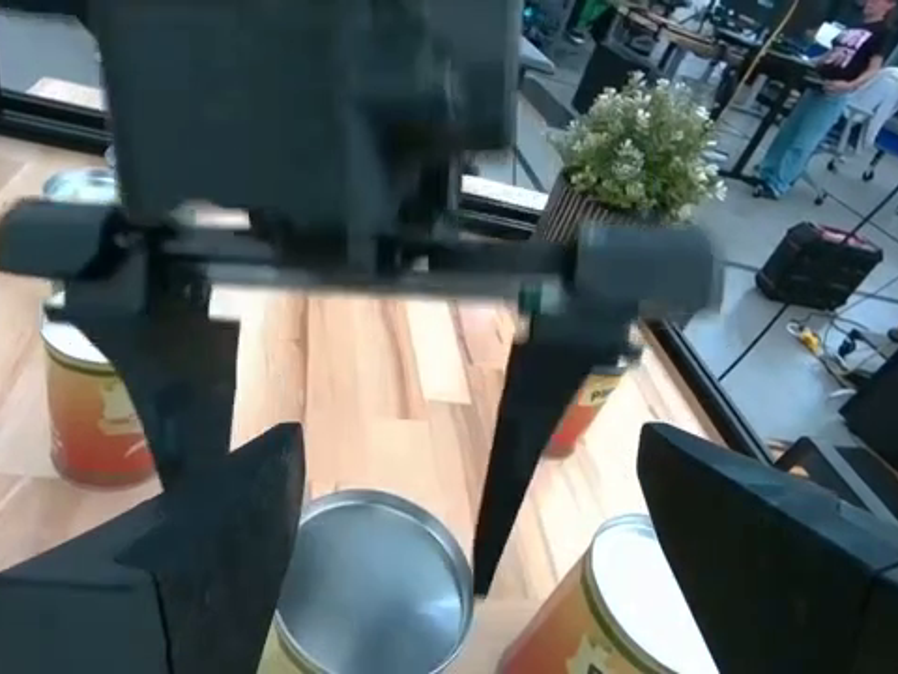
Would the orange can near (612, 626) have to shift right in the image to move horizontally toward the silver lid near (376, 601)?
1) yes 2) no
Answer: 2
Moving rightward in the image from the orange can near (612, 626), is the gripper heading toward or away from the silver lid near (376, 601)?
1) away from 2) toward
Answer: 1
